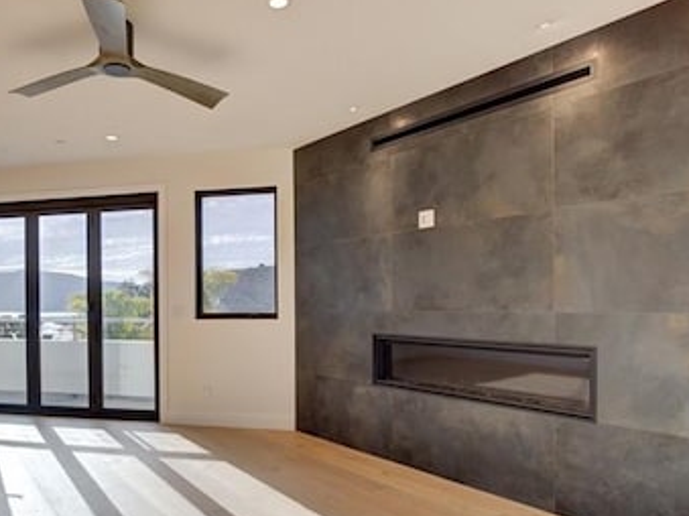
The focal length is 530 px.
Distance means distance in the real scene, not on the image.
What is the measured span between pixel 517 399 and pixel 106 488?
256cm

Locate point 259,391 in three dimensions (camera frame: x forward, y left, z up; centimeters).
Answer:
(485, 81, -125)

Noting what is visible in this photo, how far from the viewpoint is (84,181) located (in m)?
5.06

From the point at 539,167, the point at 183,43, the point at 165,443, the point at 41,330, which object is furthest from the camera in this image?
the point at 41,330

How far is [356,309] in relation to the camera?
4328 millimetres

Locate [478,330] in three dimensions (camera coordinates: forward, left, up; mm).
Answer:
(3555, -796, -468)

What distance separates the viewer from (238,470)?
3.53m

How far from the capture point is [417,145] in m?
4.00

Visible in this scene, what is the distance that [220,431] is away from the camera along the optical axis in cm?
458

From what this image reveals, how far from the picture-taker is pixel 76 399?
498cm

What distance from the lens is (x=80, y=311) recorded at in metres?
5.04

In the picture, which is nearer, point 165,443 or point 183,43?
point 183,43

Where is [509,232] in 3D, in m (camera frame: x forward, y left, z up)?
(3.46, -0.93, 0.13)

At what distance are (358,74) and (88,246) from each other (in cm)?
326

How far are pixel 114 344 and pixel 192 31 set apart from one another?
3.44m

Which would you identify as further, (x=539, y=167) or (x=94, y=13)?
(x=539, y=167)

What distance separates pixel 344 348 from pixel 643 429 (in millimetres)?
2095

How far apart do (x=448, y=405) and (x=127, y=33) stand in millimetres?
2898

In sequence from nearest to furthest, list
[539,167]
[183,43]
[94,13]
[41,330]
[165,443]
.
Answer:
[94,13] → [183,43] → [539,167] → [165,443] → [41,330]

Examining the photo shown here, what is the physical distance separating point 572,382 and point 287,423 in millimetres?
2483

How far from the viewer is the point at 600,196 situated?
3.12 m

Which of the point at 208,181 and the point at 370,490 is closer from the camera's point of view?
the point at 370,490

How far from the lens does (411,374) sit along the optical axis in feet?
13.0
